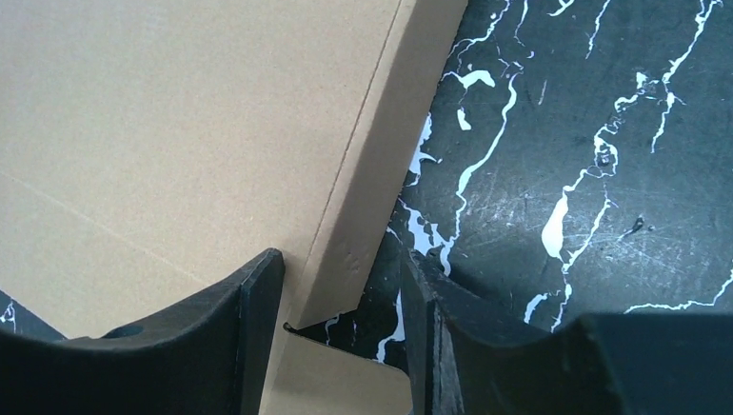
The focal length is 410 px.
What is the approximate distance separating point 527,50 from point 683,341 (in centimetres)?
18.3

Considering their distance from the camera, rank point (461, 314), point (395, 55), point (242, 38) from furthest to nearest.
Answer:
point (242, 38), point (395, 55), point (461, 314)

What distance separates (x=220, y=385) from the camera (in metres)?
0.081

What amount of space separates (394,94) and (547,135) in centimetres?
7.4

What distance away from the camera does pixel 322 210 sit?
0.488 feet

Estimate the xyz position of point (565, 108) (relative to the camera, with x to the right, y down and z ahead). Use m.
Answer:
(0.087, -0.043, 0.181)

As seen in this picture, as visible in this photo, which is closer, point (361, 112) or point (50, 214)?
point (361, 112)

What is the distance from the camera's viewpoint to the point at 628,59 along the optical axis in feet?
0.571

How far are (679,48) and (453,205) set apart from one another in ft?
0.362

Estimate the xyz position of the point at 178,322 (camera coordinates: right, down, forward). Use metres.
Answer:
(-0.036, 0.022, 0.079)

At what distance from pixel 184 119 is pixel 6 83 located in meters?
0.134

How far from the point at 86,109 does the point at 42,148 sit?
0.114ft

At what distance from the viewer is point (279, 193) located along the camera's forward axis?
0.154 metres

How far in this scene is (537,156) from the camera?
0.183 m

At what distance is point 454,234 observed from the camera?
7.54 inches

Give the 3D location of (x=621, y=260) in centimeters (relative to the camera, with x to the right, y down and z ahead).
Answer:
(10.3, 2.1, 16.7)

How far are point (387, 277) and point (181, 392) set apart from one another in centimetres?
14.3

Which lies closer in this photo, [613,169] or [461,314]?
[461,314]

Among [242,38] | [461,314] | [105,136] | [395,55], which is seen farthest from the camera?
[105,136]

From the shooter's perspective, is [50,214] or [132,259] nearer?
[132,259]

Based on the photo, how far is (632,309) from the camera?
0.164 m

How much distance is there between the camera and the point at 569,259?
0.174m

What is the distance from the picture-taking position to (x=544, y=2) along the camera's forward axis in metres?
0.188
